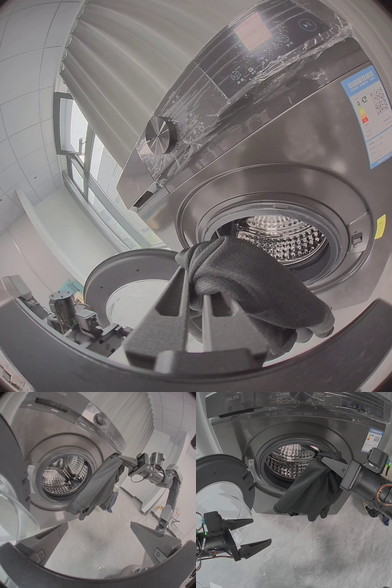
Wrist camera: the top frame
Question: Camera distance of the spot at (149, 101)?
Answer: Depth: 66.0 cm.

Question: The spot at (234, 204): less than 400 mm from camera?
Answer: Yes.

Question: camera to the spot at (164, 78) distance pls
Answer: Its depth is about 55.7 cm.

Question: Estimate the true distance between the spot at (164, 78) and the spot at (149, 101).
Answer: I get 16.1 cm.

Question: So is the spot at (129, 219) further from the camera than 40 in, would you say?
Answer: Yes.

